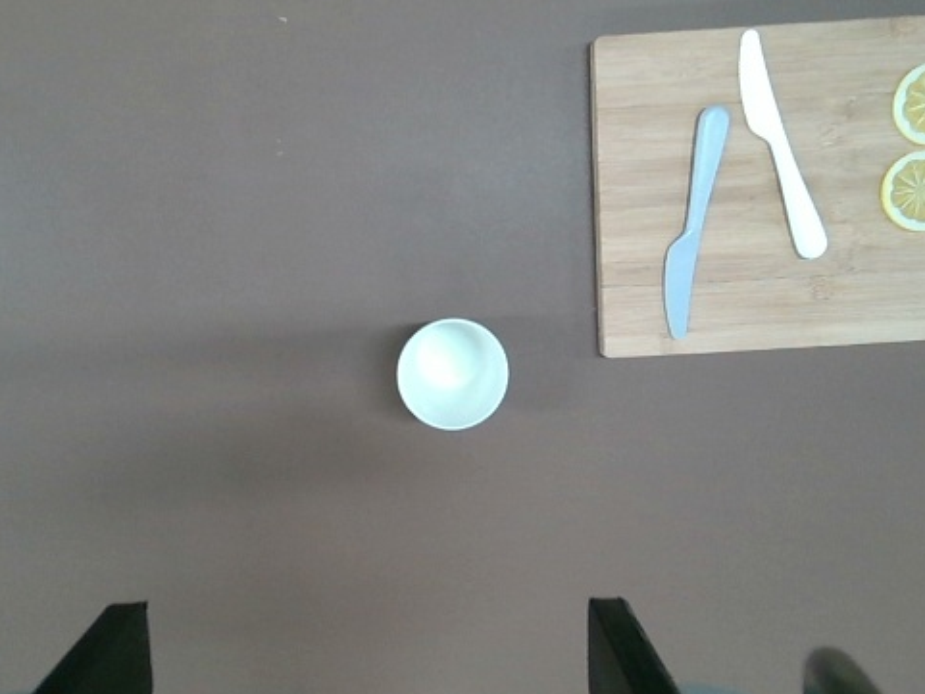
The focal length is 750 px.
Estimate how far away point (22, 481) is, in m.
0.61
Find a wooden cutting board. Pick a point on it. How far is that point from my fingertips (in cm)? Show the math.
Where the fingertips would meet: at (368, 612), depth ≈ 16.4 cm
Wooden cutting board: at (885, 281), depth ≈ 56.6 cm
Forward = object depth − fingertip depth = 56.6 − 16.4 = 40.2 cm
Right of the fingertips ≈ 36.9 cm
Down from the fingertips ≈ -10.6 cm
Distance = √(forward² + right² + down²) = √(40.2² + 36.9² + (-10.6)²) = 55.6 cm
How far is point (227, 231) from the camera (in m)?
0.58
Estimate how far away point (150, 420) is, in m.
0.60
